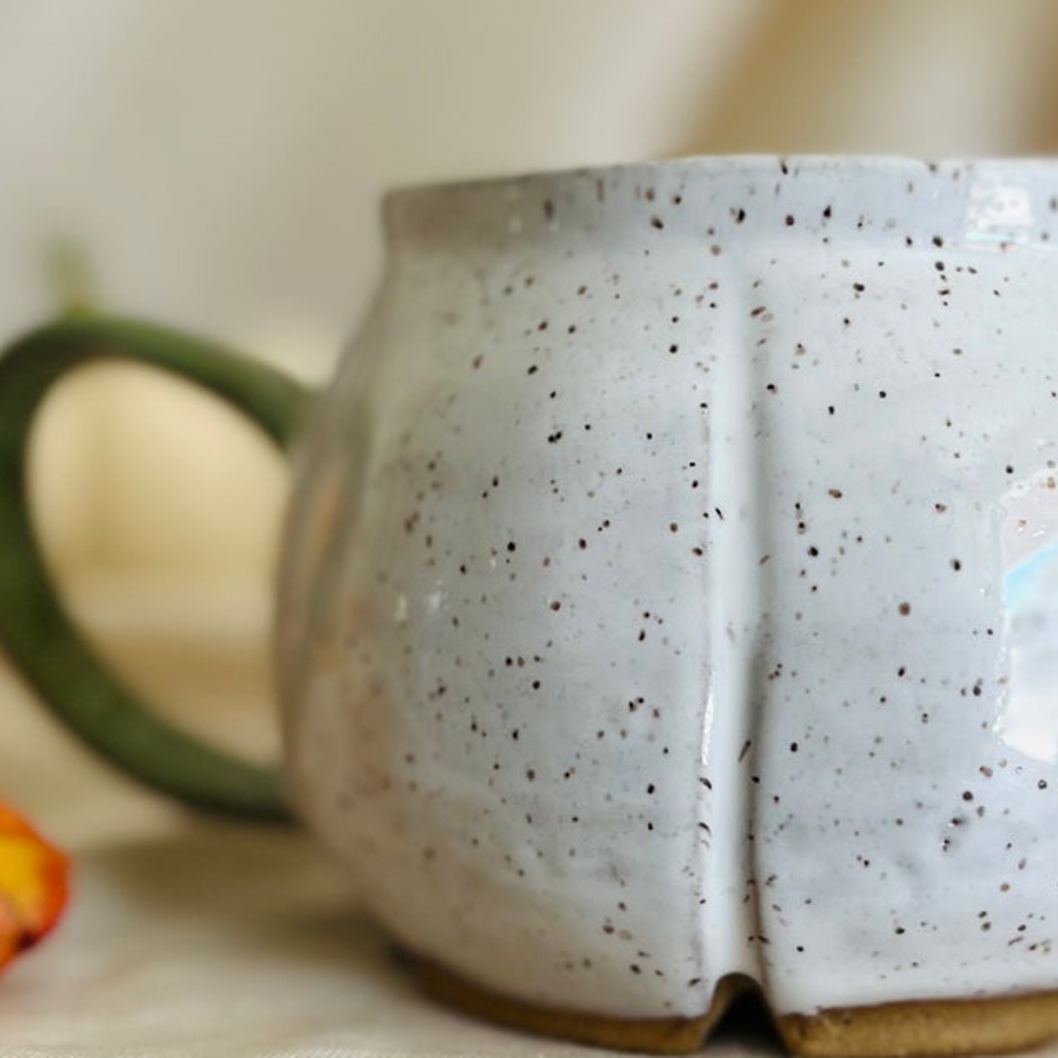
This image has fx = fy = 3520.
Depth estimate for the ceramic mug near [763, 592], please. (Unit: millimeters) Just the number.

314

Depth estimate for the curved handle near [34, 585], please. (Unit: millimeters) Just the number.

391

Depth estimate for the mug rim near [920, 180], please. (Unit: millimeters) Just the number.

326

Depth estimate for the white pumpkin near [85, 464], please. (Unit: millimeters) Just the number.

549

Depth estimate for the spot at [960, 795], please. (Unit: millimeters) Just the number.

314

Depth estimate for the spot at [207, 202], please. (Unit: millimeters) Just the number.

691

